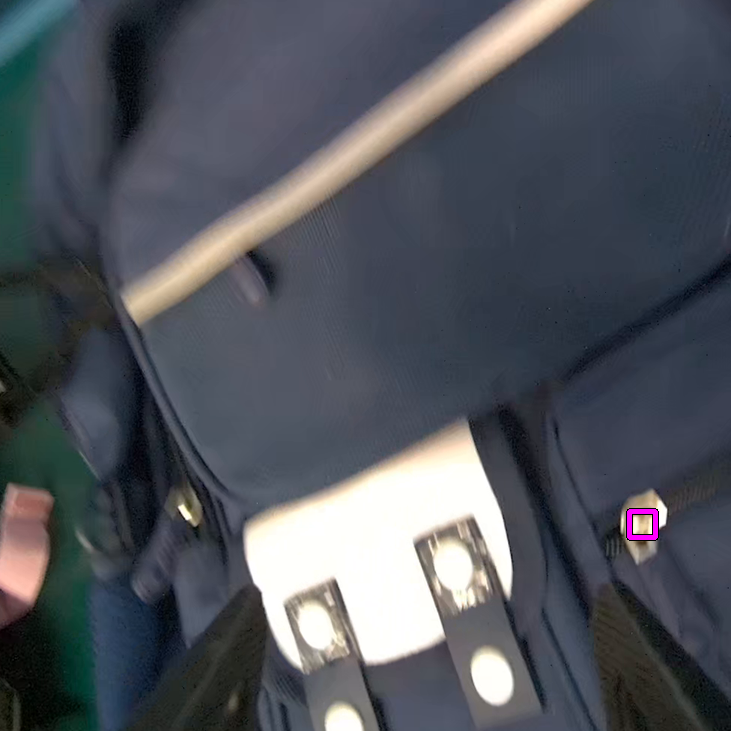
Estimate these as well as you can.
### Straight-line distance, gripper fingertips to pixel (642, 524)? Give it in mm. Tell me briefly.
The Euclidean distance from the gripper fingertips to pixel (642, 524) is 127 millimetres.

